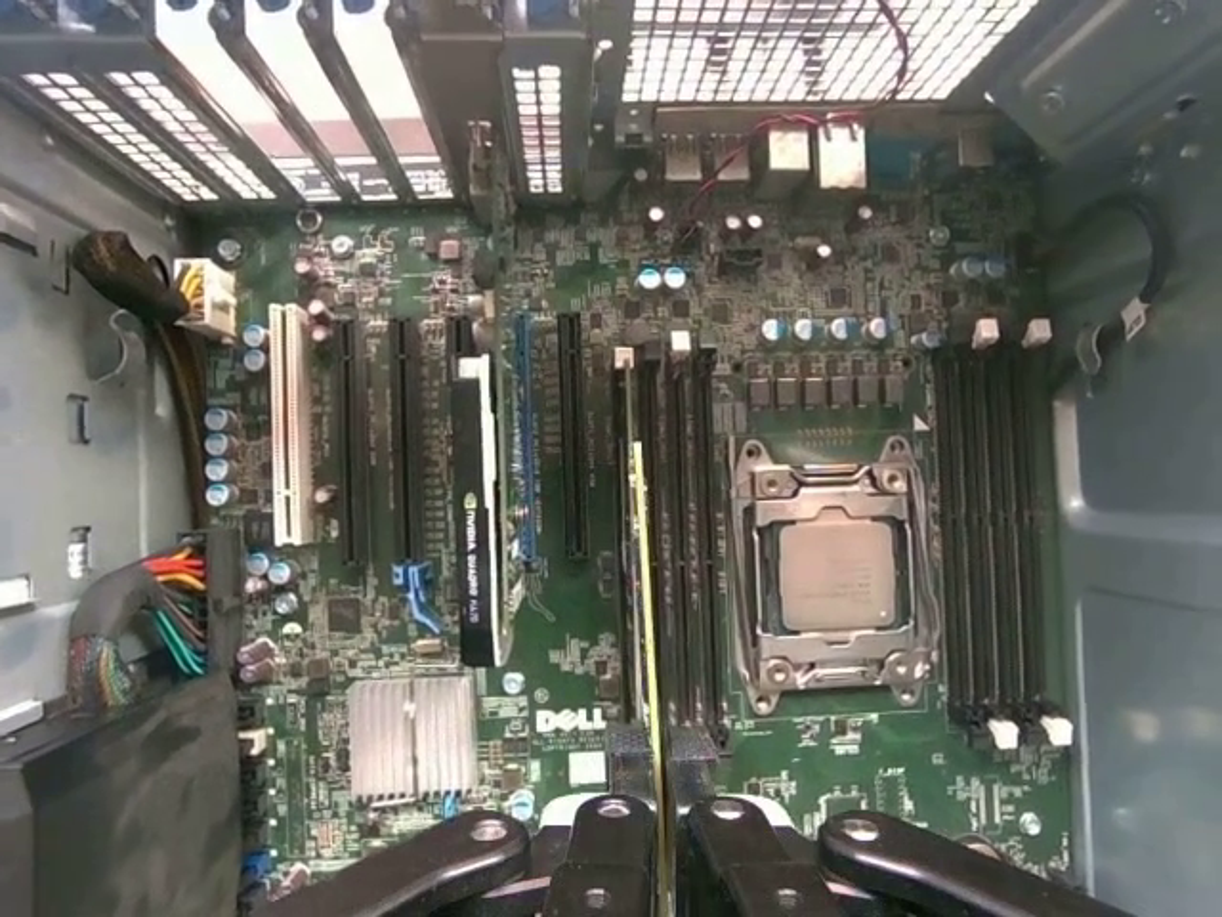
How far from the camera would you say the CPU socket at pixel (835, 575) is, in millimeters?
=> The estimated depth of the CPU socket at pixel (835, 575) from the camera is 281mm.
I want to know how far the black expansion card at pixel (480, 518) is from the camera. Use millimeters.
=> The black expansion card at pixel (480, 518) appears at a camera distance of 213mm.
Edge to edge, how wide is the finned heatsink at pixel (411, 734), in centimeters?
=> To grasp the finned heatsink at pixel (411, 734), the gripper must open about 4.5cm.
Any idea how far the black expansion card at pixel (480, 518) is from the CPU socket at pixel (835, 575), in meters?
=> The distance of the black expansion card at pixel (480, 518) from the CPU socket at pixel (835, 575) is about 0.140m.
